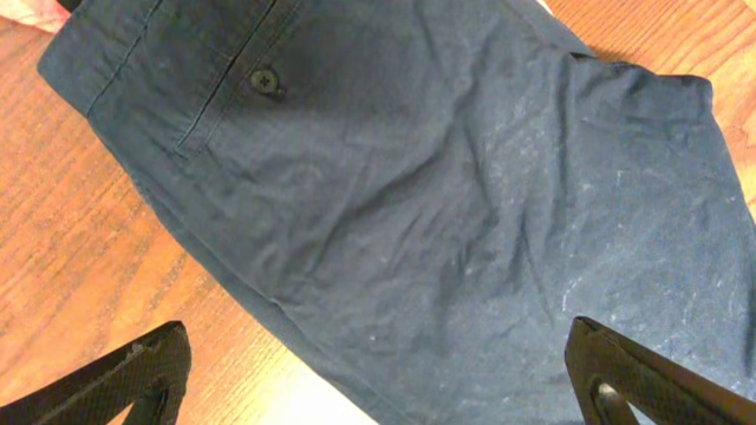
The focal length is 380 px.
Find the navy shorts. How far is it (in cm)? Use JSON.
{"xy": [415, 213], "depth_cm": 24.9}
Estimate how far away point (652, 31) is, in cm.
28.2
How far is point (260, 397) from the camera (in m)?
0.260
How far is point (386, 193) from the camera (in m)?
0.249
